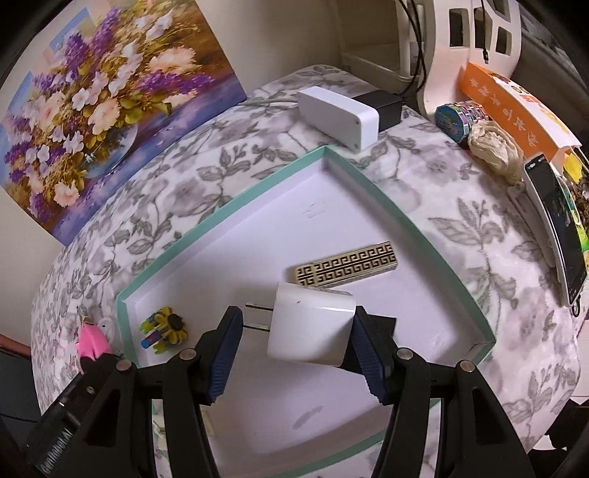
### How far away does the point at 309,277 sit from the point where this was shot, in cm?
Close to 17.0 cm.

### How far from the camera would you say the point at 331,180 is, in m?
Depth: 0.220 m.

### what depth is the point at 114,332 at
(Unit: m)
Estimated at 0.221 m.

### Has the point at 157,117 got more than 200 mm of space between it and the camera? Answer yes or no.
yes

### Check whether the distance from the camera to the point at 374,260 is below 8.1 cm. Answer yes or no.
no

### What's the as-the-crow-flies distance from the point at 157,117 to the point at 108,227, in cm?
Estimated: 21.8 cm.

